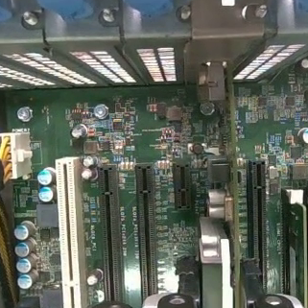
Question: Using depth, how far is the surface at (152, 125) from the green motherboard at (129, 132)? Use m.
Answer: 0.013m

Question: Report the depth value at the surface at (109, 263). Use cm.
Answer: 21.7cm

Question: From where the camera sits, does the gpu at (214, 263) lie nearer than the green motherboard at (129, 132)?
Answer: yes

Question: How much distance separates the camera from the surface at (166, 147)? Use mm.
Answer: 212mm

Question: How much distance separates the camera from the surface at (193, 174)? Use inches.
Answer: 8.3in

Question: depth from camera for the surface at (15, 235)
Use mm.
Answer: 213mm

